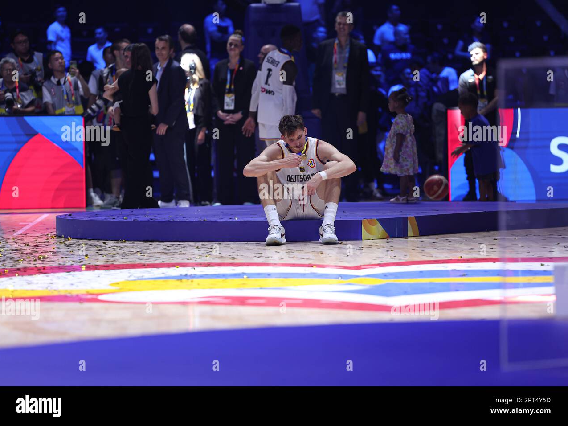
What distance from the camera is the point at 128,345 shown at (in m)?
2.67

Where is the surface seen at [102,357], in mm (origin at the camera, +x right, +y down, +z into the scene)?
(-591, 470, 2511)

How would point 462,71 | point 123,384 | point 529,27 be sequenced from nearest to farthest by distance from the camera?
point 123,384 < point 462,71 < point 529,27

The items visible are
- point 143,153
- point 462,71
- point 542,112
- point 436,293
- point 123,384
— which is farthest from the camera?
point 462,71

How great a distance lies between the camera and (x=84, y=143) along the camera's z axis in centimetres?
969

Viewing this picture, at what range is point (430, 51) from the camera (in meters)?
12.5

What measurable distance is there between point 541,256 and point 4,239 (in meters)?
4.26

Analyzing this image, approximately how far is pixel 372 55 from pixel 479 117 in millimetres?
2716

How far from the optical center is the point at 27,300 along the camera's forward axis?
3.58 meters

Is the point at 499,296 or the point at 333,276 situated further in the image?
the point at 333,276

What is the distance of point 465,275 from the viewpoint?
4.22 meters

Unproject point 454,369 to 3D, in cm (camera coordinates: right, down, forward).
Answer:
(51, 47, 232)

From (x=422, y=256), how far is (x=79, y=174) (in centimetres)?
586

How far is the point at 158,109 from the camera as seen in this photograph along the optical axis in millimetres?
8538

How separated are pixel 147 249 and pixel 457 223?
8.83ft

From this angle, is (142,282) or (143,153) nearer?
(142,282)

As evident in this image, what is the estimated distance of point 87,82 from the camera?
1054 centimetres

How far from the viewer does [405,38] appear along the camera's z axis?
448 inches

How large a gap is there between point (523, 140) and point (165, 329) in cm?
157

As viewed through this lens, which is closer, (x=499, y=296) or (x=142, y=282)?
(x=499, y=296)

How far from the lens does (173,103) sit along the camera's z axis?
28.4ft

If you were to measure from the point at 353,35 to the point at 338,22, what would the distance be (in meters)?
2.49

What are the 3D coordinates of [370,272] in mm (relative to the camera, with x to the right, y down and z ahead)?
(491, 339, 4360)
